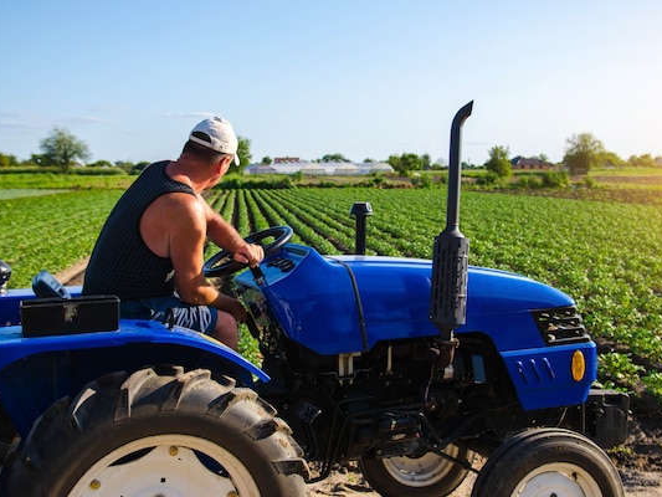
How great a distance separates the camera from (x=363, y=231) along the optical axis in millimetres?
3566

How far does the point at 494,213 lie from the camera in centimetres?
3292

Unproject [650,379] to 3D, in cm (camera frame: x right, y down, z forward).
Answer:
(291, 120, 593)

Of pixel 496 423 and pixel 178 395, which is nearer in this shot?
pixel 178 395

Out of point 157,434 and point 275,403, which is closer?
point 157,434

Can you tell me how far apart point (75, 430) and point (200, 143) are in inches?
50.6

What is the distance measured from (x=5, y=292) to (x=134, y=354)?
3.07ft

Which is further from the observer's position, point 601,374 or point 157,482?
point 601,374

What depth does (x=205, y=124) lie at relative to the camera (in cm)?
286

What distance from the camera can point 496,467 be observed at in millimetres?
2836

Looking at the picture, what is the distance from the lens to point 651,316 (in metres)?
8.70

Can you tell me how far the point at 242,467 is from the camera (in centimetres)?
239

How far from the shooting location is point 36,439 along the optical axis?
219 cm

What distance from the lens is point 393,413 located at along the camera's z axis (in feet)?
9.91

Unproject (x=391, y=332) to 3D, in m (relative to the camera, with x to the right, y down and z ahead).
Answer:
(0.27, 0.37, 2.89)

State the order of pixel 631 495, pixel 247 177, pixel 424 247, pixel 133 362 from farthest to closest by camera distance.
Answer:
pixel 247 177, pixel 424 247, pixel 631 495, pixel 133 362

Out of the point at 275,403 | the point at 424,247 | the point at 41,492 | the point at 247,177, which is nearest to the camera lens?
the point at 41,492

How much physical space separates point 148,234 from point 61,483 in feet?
3.29

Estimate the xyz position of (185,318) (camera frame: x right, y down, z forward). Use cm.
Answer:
(-61, 30, 276)

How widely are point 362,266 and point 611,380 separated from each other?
14.5ft

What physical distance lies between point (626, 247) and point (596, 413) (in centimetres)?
1616

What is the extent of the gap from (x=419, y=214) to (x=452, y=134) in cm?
2871

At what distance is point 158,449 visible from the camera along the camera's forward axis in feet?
7.69
